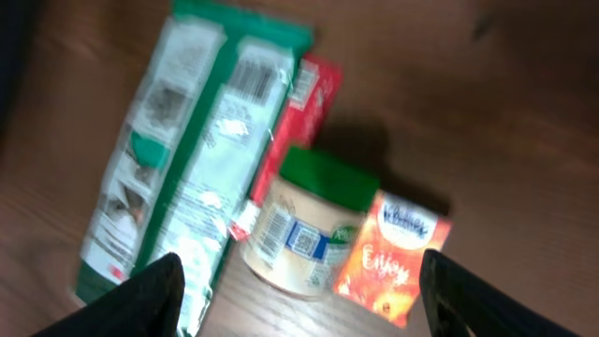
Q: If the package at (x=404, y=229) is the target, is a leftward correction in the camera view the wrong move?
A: Yes
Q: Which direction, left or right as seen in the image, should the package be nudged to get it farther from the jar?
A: Right
